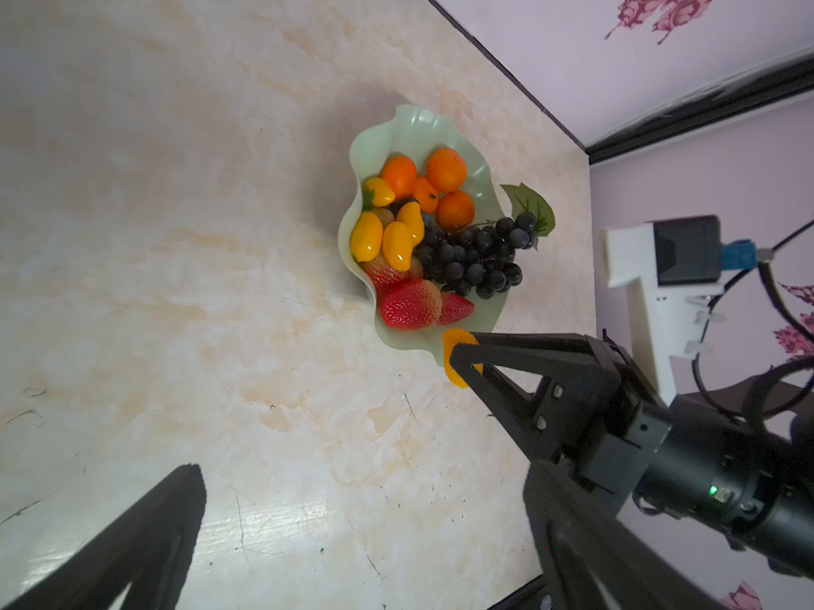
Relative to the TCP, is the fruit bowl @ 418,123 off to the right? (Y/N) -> Y
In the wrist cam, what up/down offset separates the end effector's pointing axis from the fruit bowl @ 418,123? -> Up by 7.4 cm
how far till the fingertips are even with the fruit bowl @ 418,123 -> ~30.0 cm
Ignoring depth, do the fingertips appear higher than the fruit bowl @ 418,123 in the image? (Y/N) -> N
